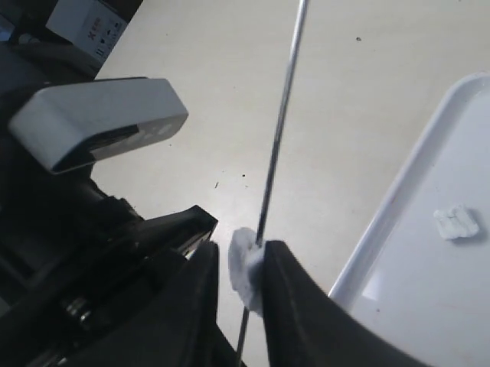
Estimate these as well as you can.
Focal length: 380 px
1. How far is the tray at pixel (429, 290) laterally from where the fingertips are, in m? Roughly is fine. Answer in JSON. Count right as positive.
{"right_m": 0.14}
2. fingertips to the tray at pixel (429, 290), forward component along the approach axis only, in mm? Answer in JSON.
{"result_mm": 131}
